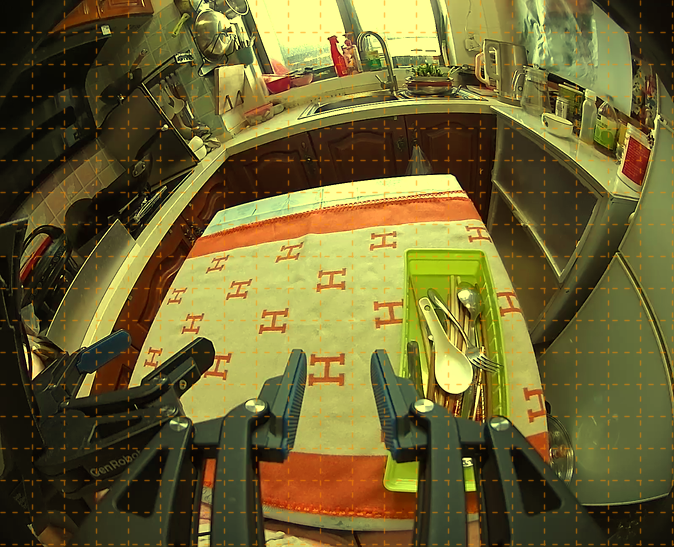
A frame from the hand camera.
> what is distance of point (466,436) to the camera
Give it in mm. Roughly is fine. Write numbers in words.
Sixty-five millimetres.
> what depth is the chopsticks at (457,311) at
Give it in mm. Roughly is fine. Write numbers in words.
Three hundred nine millimetres.
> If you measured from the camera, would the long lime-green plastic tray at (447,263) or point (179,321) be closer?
The long lime-green plastic tray at (447,263).
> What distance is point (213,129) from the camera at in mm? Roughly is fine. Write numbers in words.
Nine hundred twenty-nine millimetres.
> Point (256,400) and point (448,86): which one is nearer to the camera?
Point (256,400).
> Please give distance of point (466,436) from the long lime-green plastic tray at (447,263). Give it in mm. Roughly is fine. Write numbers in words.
Three hundred sixteen millimetres.
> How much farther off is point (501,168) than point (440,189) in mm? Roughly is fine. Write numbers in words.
Two hundred fifty-eight millimetres.
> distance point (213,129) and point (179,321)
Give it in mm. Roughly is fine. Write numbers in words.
Nine hundred ninety millimetres.
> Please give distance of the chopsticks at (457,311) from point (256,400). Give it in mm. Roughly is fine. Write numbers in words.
Two hundred ninety-four millimetres.
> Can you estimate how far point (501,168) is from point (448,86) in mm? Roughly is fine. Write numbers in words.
Four hundred twenty-five millimetres.
